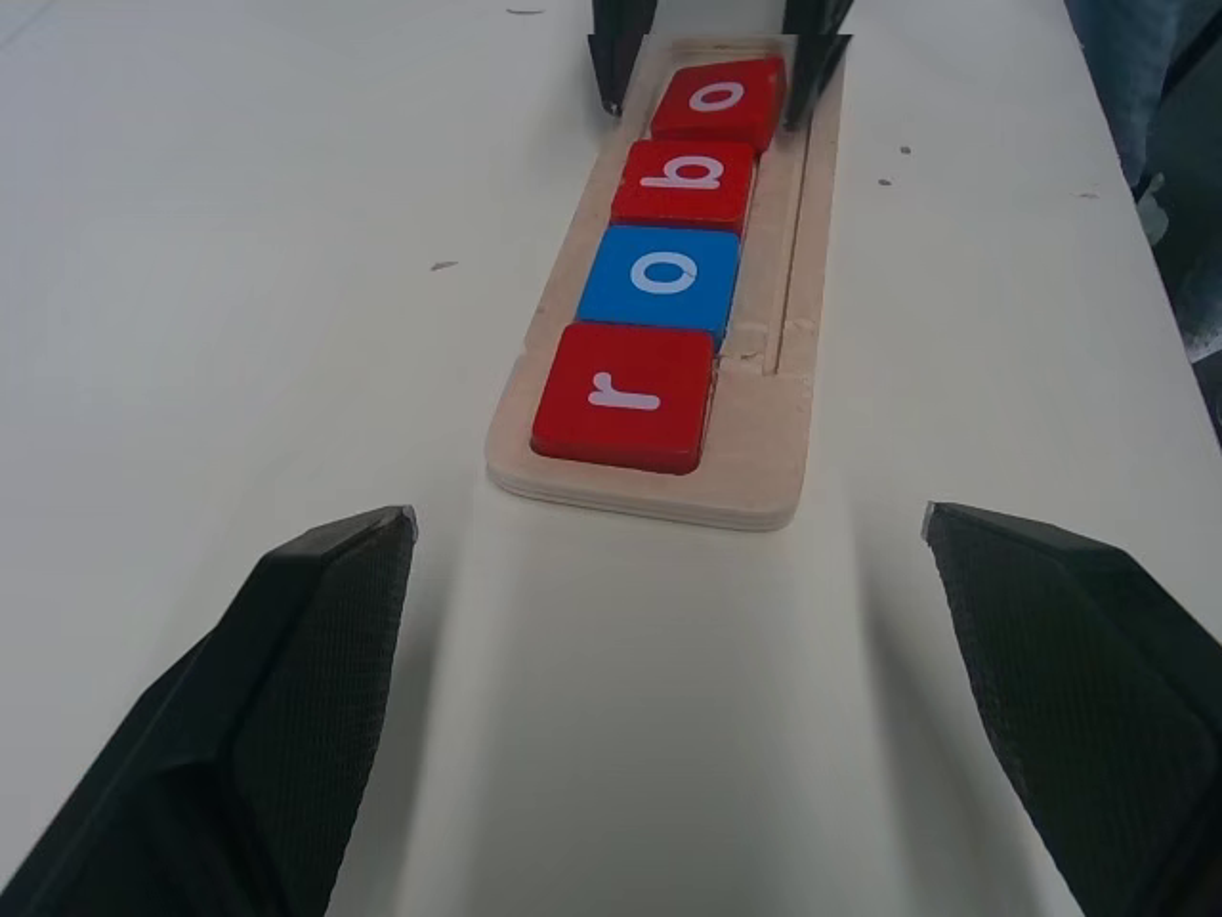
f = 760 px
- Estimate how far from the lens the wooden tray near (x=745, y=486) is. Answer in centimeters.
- ~13.2 centimeters
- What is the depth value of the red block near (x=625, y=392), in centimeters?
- ~14.0 centimeters
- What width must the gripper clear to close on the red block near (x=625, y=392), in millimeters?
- ~30 millimeters
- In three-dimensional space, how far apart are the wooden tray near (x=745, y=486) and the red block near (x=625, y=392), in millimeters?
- ~28 millimeters
